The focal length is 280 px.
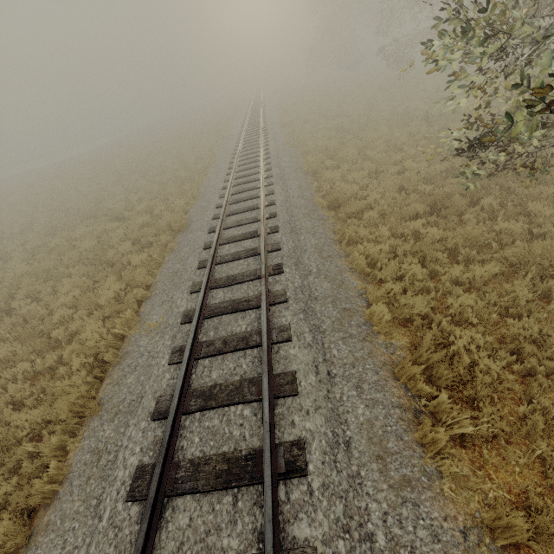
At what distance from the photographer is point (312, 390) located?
4398 mm

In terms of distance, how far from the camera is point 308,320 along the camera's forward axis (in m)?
5.62

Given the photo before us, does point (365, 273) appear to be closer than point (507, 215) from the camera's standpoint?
Yes

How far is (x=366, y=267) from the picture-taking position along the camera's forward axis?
691cm

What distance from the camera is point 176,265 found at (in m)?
8.88

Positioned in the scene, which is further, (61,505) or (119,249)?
(119,249)

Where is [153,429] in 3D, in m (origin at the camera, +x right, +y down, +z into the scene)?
(-2.00, 2.48, 4.50)

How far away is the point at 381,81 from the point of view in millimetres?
28625

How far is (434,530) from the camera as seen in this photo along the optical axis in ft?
9.86

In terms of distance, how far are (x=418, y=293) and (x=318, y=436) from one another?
399cm

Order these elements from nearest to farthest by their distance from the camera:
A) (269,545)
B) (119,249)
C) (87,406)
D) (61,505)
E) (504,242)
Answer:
(269,545) → (61,505) → (87,406) → (504,242) → (119,249)

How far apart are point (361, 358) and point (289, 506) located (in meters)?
2.38

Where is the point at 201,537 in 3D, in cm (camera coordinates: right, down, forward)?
(-90, 309, 329)

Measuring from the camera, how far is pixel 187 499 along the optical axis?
363 centimetres

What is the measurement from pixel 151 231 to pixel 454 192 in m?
11.5

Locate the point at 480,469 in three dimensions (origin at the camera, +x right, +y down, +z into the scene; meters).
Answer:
(2.72, 2.57, 3.70)

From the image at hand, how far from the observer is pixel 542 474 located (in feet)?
11.6

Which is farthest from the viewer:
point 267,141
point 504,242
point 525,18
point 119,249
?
point 267,141

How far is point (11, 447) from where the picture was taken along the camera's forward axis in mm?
5480

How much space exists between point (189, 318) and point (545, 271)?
7.48 m

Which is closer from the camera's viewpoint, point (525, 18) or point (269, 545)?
point (269, 545)

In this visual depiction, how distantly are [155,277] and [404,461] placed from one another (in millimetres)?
8294
